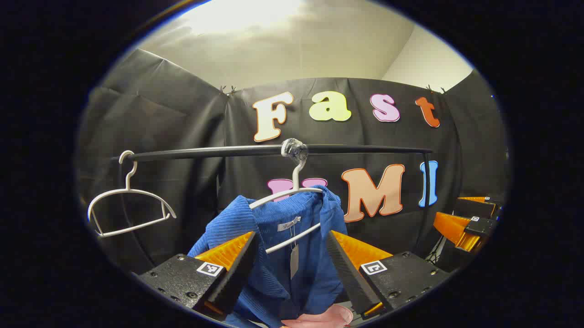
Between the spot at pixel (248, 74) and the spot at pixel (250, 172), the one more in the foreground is the spot at pixel (250, 172).
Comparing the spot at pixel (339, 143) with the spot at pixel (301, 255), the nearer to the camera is the spot at pixel (301, 255).
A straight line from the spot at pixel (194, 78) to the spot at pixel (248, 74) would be six hundred thirty-four millimetres long.
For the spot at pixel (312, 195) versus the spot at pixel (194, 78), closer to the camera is the spot at pixel (312, 195).
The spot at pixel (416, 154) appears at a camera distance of five hundred sixty-six millimetres.
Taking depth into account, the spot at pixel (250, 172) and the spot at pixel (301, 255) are six hundred seventy-two millimetres apart.
